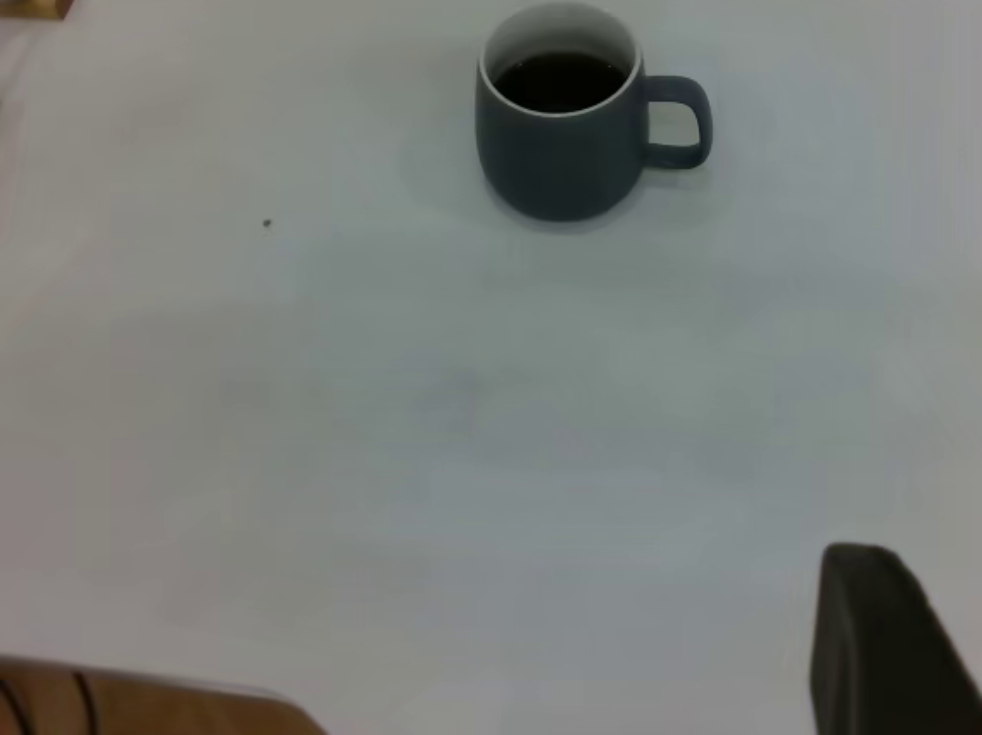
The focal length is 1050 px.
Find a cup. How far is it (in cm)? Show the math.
Pixel: (565, 92)
Opposite edges: (531, 5), (625, 195)
Span in pixels = sqrt((625 - 531)^2 + (195 - 5)^2) = 212 px
Physical span: about 11.5 cm
Distance = focal length * physical span / span in pixels = 1050 * 11.5 / 212 = 57.0 cm
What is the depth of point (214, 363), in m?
0.549
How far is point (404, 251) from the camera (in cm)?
58.4
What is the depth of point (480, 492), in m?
0.510
